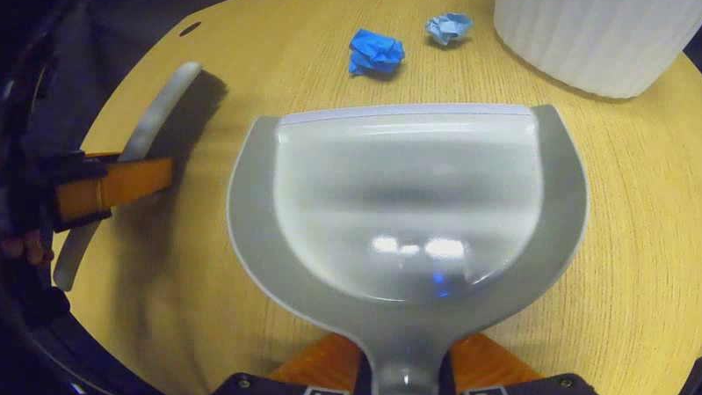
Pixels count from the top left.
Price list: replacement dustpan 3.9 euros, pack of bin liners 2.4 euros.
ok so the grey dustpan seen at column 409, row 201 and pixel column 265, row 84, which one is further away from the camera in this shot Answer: pixel column 265, row 84
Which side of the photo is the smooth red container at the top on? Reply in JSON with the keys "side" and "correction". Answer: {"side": "right", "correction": "The container is white and ribbed, not smooth and red."}
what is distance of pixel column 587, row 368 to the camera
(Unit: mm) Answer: 94
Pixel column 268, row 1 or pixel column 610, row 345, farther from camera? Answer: pixel column 268, row 1
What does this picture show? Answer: It shows a grey dustpan held over a wooden table with two crumpled blue scraps, a white container and a second gripper holding a curved grey object.
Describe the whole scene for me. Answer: A gripper with orange fingers holds a grey dustpan over a light wooden table. Two crumpled blue scraps lie near the top, beside a white ribbed container. On the left, another gripper with an orange finger holds a long, curved grey object.
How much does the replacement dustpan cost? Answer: The replacement dustpan costs 3.9 euros.
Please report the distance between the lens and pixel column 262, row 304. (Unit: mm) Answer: 166
